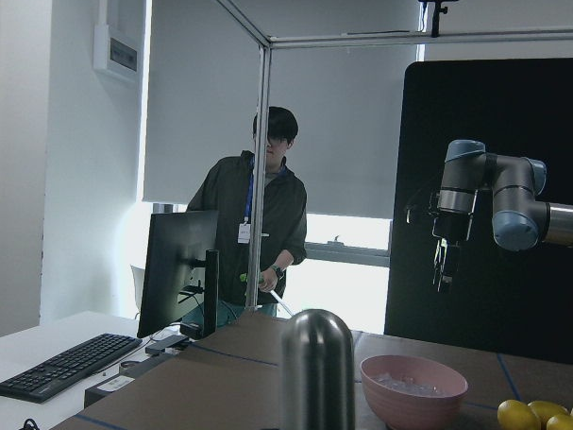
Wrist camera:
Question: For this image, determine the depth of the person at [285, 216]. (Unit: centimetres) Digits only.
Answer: 186.2

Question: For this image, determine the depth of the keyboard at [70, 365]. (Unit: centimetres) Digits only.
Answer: 118.7

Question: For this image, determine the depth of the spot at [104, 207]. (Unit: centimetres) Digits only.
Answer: 259.7

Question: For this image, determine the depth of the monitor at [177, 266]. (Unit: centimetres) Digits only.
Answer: 124.7

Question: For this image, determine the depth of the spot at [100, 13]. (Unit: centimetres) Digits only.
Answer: 245.4

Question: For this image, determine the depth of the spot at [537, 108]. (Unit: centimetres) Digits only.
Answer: 214.7

